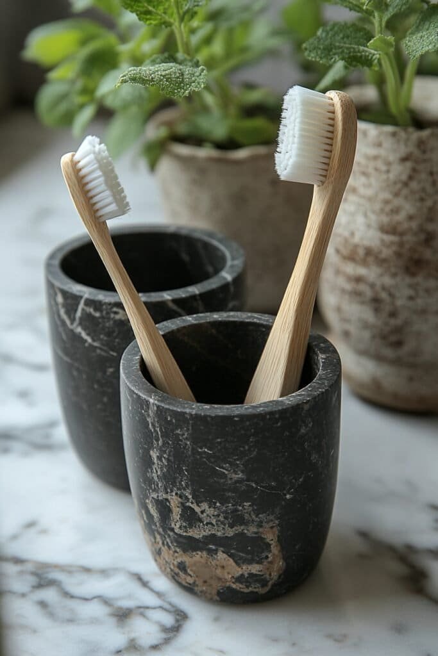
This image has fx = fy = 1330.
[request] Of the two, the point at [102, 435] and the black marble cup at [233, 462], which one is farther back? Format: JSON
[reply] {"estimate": "point at [102, 435]"}
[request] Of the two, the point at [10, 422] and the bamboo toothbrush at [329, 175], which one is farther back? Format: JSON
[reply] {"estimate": "point at [10, 422]"}
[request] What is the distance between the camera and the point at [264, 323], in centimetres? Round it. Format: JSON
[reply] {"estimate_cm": 52}
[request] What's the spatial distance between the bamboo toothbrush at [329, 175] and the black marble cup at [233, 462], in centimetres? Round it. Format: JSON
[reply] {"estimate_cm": 11}
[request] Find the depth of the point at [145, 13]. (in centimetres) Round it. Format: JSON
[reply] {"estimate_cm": 52}
